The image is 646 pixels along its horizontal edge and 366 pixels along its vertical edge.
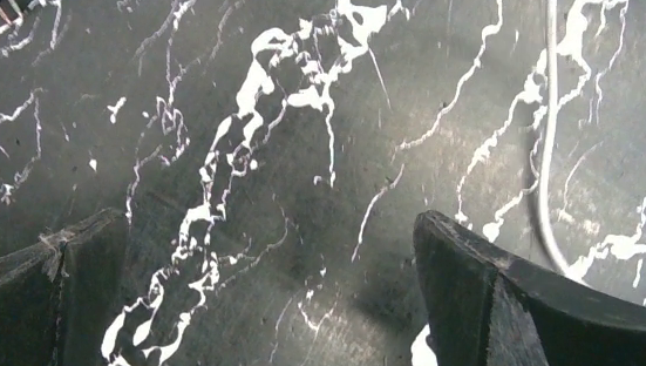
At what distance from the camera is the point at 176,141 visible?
28.0cm

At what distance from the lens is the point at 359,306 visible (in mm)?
255

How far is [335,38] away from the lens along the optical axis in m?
0.267

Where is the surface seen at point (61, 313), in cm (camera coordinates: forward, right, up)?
(10.4, -5.5, -2.7)

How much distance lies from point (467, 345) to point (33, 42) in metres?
0.312

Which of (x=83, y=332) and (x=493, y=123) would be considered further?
(x=493, y=123)

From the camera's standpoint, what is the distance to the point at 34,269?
9.4cm

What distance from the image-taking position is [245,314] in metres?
0.266

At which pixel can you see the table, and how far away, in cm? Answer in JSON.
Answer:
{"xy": [291, 87], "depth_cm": 27.0}

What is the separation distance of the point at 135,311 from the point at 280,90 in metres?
0.145

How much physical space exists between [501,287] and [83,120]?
27.1 centimetres

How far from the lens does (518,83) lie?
24.9 cm

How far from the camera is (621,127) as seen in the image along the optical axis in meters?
0.239

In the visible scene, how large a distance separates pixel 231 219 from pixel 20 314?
0.183 metres

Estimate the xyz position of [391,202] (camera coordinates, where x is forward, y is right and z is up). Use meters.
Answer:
(0.256, 0.033, -0.009)

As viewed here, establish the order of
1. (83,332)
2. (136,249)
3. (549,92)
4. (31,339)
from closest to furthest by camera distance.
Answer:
1. (31,339)
2. (83,332)
3. (549,92)
4. (136,249)

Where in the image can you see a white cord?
[552, 109]

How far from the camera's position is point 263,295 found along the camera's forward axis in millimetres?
265

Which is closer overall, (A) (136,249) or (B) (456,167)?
(B) (456,167)
